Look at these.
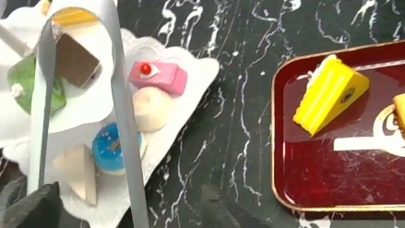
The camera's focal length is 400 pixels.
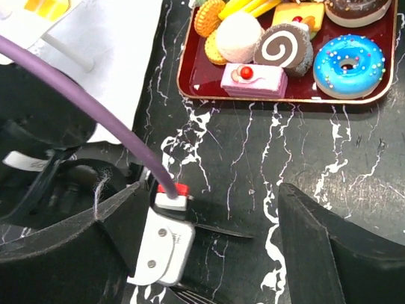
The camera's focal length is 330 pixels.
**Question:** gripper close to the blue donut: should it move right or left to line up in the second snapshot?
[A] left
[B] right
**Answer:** B

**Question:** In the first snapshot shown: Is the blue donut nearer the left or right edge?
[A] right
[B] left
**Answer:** B

